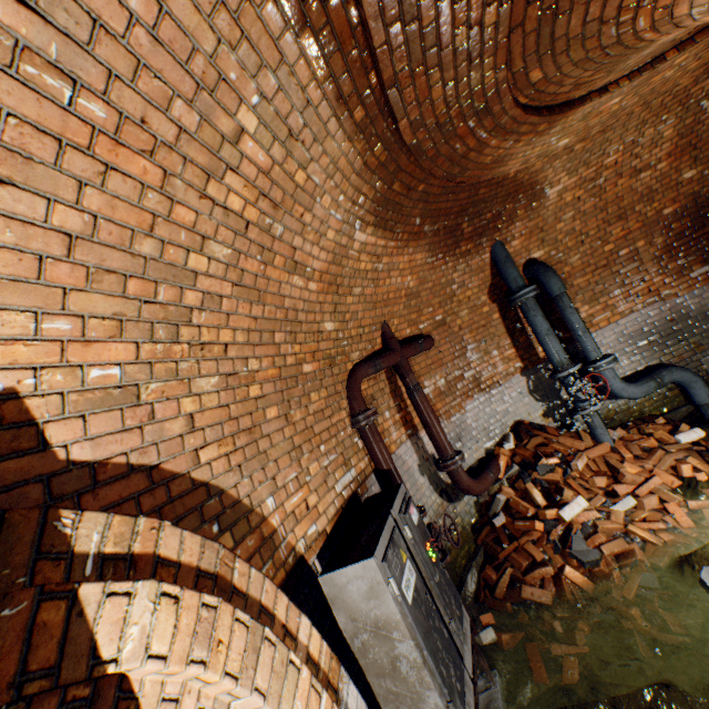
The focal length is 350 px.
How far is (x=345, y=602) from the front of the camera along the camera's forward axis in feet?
7.11

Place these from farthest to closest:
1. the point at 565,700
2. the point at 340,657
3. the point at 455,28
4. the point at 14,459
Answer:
1. the point at 565,700
2. the point at 340,657
3. the point at 455,28
4. the point at 14,459

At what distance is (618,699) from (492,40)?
4.42 metres

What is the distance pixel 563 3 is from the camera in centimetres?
220

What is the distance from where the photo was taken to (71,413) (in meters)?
1.28

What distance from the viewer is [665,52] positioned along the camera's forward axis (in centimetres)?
351

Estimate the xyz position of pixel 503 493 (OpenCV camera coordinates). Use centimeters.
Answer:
(200, 187, 476)

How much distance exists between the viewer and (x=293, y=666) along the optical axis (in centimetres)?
147

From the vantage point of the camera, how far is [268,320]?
8.51ft

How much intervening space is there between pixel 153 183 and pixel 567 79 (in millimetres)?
3512

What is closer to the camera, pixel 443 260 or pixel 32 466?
pixel 32 466

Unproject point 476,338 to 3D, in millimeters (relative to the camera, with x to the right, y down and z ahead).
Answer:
(2017, -265, 5840)

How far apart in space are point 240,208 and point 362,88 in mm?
1091

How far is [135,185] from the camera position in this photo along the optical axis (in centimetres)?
140

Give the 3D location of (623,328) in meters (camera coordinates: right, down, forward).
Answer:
(4.48, -0.43, 5.91)

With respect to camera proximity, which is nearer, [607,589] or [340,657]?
[340,657]

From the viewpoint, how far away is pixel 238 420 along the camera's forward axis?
2.23 meters

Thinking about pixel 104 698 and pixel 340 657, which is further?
pixel 340 657

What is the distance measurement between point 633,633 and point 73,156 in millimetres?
5164

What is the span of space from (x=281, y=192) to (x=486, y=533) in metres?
4.72

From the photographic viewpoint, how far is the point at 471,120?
2.88 metres

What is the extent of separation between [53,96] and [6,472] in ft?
3.78

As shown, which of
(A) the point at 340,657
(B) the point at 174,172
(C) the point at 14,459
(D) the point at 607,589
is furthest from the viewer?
(D) the point at 607,589
